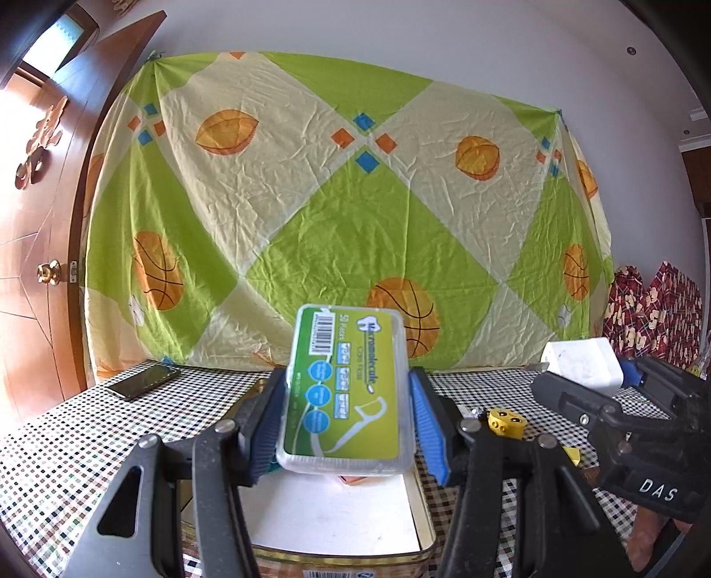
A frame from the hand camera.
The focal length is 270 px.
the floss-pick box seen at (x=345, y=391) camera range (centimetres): 10.2
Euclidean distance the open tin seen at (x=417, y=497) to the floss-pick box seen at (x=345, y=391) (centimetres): 14.5
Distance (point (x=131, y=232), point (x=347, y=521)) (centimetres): 62.8
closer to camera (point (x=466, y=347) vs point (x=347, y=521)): point (x=347, y=521)
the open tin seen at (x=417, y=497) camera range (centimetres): 16.8
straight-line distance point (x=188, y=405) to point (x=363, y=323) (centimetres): 37.3
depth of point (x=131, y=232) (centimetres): 43.2
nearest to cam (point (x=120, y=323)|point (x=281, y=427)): point (x=281, y=427)
